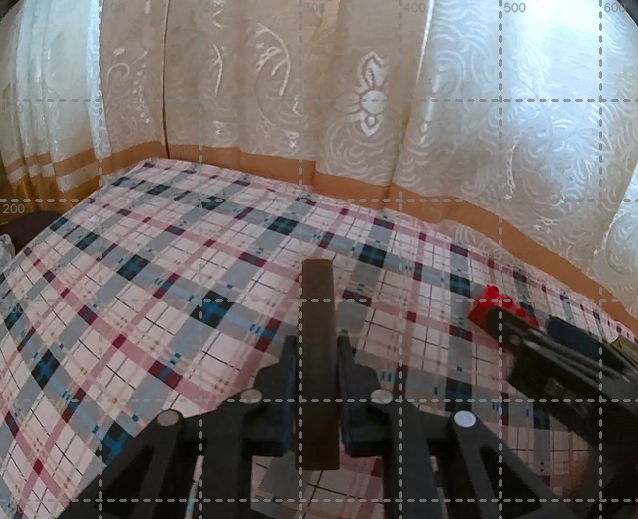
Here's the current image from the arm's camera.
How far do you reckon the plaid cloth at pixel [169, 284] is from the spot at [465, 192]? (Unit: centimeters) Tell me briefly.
I get 30.0 centimeters.

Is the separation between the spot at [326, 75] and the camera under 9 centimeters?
no

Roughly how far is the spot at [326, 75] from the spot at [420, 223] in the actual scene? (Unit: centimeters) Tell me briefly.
Straight line: 18.0 centimeters.

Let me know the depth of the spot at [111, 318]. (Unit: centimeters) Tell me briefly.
The depth is 14.0 centimeters.

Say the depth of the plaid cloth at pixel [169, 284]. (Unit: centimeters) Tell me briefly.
The depth is 17.1 centimeters.

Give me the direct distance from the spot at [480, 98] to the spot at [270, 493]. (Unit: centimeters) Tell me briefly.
That's roughly 32.3 centimeters.

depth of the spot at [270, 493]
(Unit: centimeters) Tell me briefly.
Depth: 8.8 centimeters.

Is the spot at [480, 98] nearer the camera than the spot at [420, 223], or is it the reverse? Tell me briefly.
Looks like the spot at [480, 98].

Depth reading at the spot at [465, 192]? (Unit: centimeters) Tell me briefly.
Looks like 26.5 centimeters.

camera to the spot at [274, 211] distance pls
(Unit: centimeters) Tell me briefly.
25.6 centimeters.

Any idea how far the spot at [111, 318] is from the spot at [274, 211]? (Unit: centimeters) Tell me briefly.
17.3 centimeters or so.

